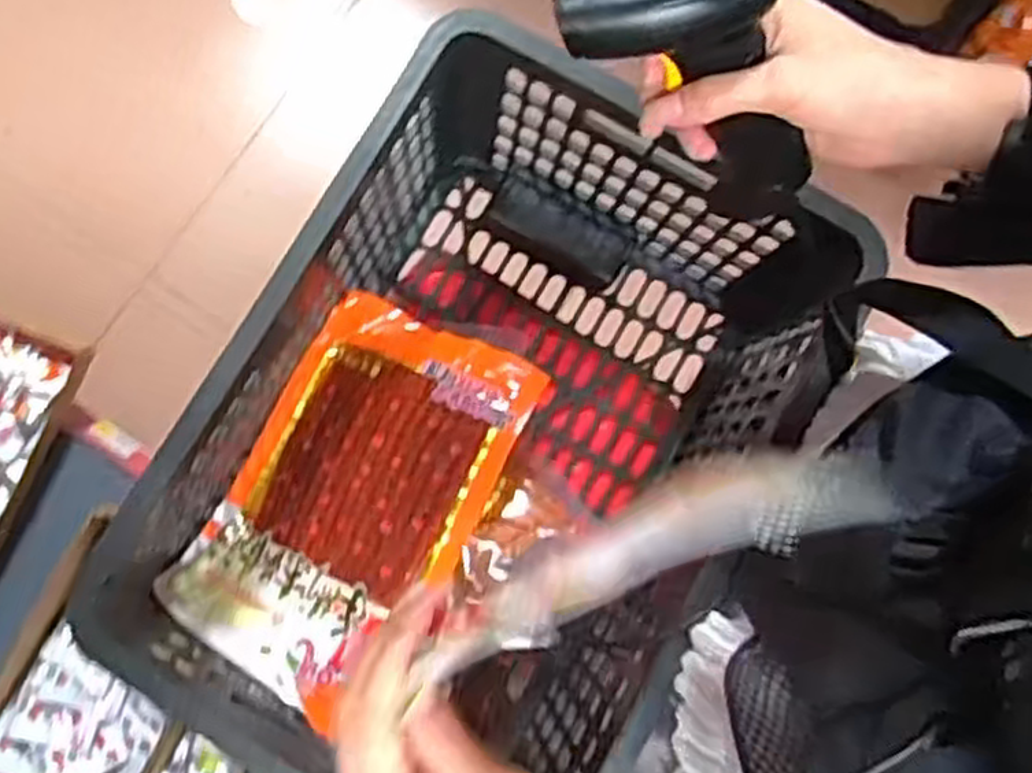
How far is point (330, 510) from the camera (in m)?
0.724
